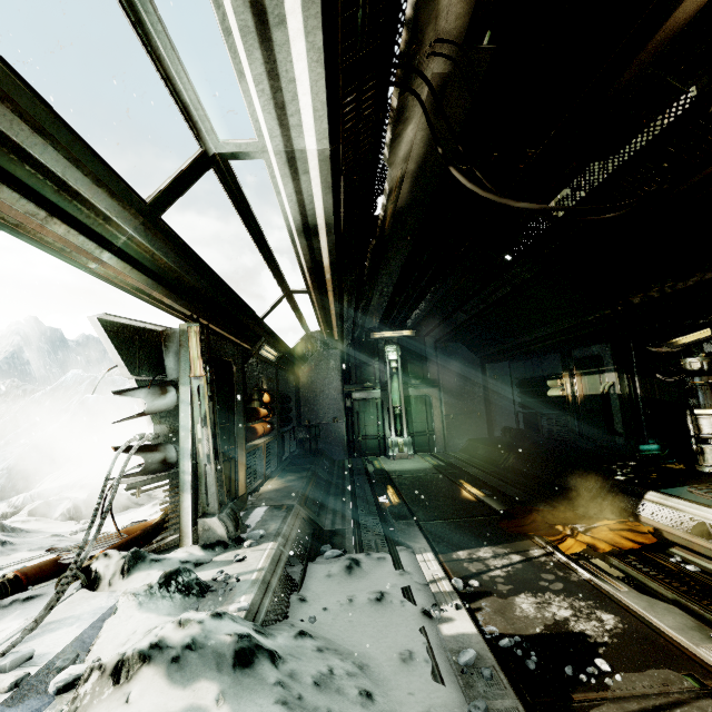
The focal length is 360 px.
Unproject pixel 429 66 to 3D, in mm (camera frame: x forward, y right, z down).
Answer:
(2844, 591, -2315)

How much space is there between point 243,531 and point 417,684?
9.10 feet

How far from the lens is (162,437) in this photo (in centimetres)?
454

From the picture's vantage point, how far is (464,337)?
12.6m

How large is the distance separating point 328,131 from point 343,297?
442cm

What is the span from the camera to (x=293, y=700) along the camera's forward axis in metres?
2.07

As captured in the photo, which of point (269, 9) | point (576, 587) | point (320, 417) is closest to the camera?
point (269, 9)

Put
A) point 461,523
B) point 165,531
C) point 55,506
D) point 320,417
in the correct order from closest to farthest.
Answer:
point 165,531 → point 461,523 → point 55,506 → point 320,417

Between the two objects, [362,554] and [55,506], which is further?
[55,506]

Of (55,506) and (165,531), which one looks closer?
(165,531)

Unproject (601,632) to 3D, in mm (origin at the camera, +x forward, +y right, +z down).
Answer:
(2996, 2064, 2327)

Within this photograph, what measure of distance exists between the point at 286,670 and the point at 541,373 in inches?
440

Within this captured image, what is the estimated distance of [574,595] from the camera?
355 centimetres

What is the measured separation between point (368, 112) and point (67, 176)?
6.89 ft

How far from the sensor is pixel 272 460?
853cm

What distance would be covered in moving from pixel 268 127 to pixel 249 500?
576cm

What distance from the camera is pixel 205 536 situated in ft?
13.7

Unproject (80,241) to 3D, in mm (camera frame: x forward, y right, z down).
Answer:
(2404, -1860, -770)

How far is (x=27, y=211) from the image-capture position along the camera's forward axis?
2008 mm

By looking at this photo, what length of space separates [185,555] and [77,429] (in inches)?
589

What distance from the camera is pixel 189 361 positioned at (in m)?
4.18

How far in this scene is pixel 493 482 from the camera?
8.17 metres

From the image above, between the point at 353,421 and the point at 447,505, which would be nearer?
the point at 447,505
